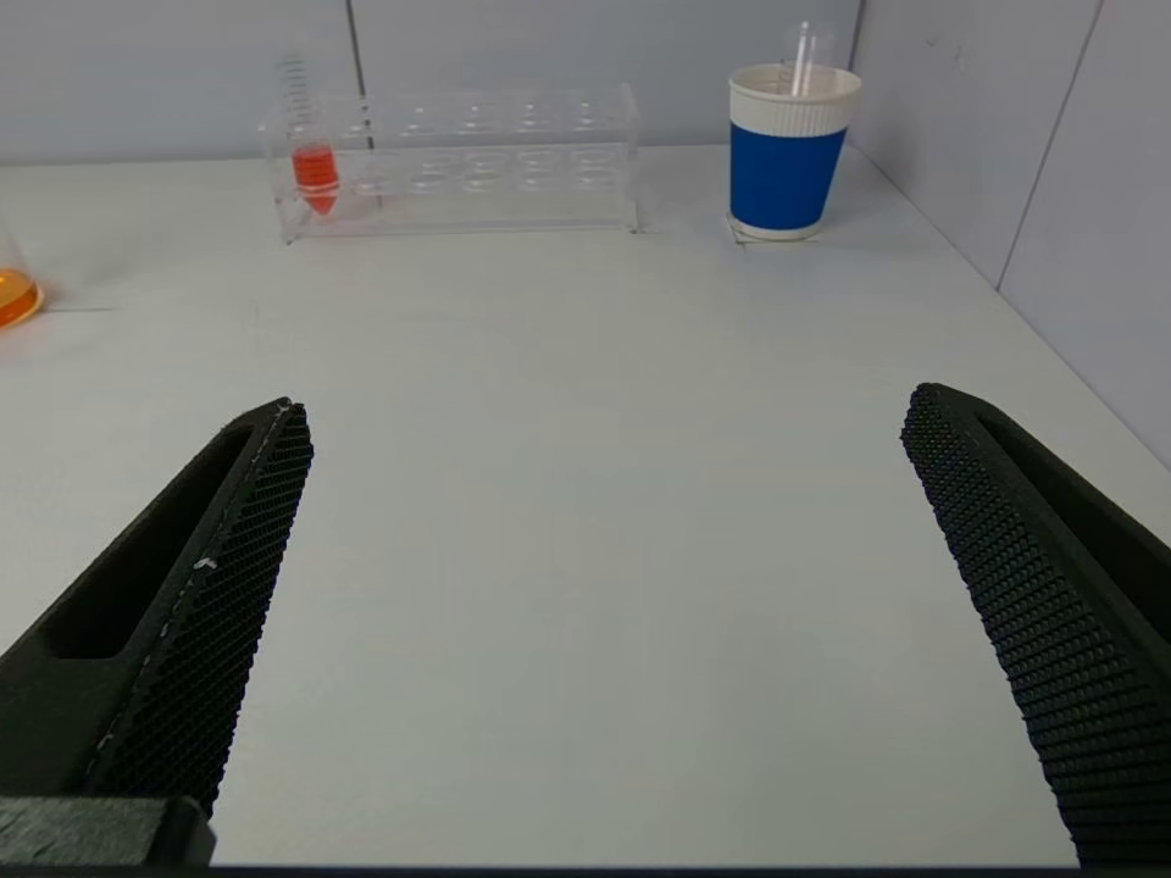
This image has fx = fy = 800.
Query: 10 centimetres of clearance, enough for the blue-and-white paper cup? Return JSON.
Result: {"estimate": true}
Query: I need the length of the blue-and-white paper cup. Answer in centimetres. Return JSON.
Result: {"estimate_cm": 8.8}
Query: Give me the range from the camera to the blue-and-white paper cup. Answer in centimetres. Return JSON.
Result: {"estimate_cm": 45.3}
